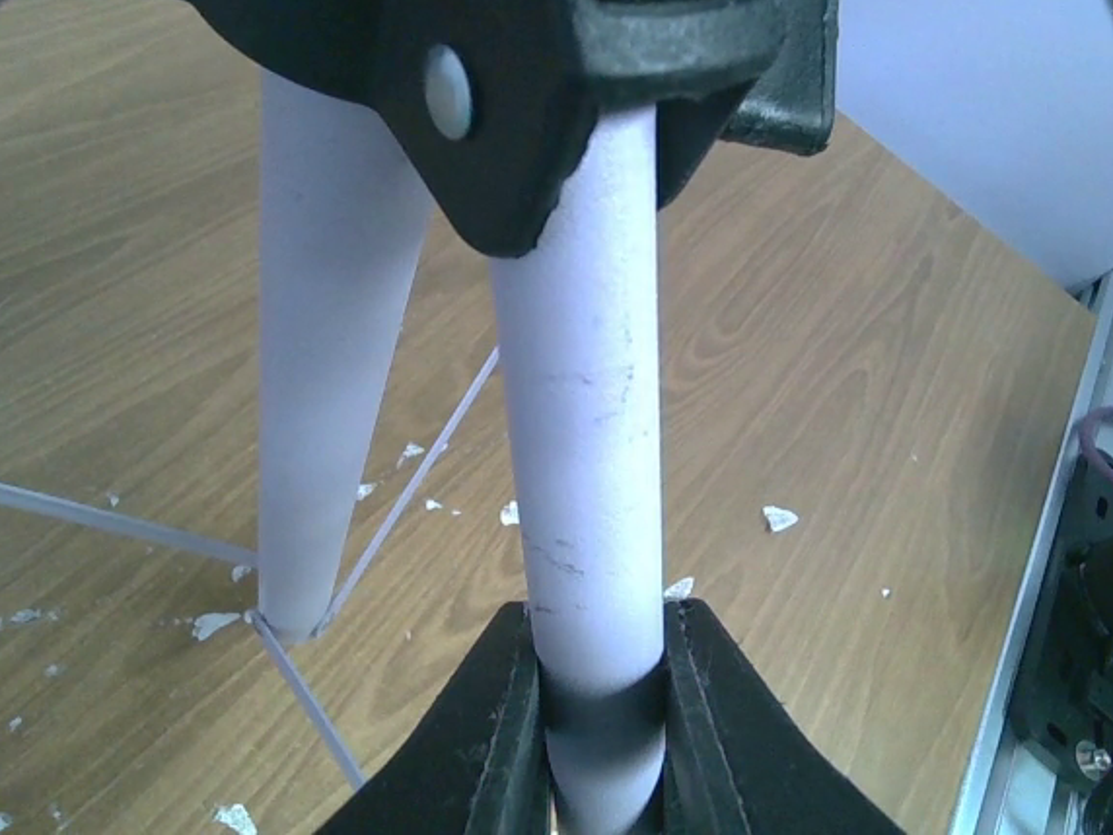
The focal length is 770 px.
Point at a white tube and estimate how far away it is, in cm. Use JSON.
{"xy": [576, 300], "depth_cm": 6.2}
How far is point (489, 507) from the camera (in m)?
0.30
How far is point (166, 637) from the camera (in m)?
0.24
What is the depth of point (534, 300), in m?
0.06
